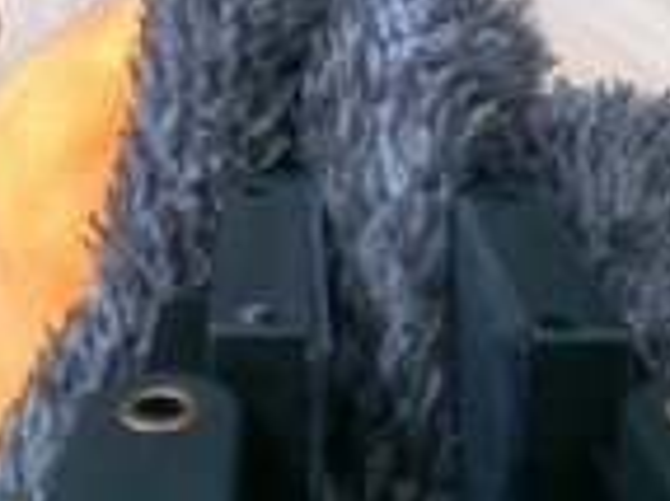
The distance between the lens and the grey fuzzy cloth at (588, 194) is 10.7 cm.
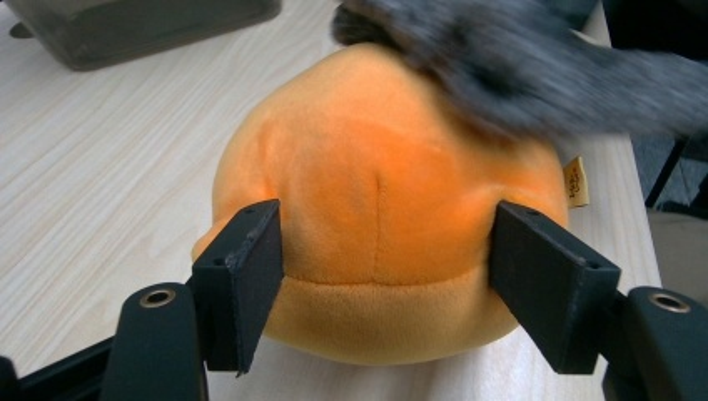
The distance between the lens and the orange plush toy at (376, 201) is 8.9 cm.
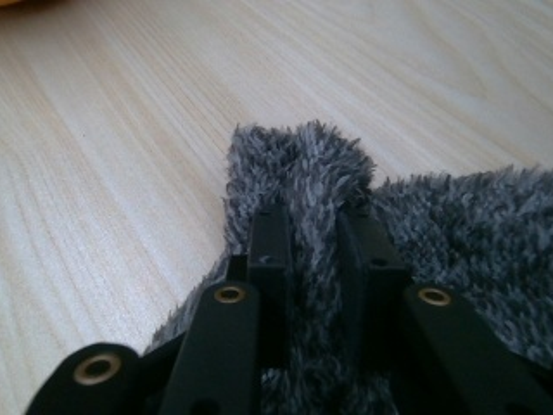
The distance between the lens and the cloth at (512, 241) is 9.5 cm.
